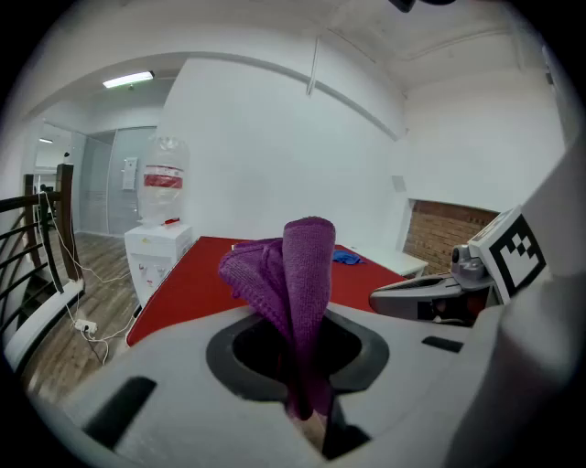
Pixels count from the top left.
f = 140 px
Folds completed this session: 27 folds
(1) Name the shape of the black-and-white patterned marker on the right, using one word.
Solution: Square
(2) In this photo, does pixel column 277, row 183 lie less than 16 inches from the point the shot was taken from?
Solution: nope
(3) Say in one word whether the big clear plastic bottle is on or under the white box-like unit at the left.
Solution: On
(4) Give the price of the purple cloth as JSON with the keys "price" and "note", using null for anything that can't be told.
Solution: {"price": null, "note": "The price can't be told from the photo."}
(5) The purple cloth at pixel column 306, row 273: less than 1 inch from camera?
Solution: nope
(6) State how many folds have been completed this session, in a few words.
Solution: 27 folds completed
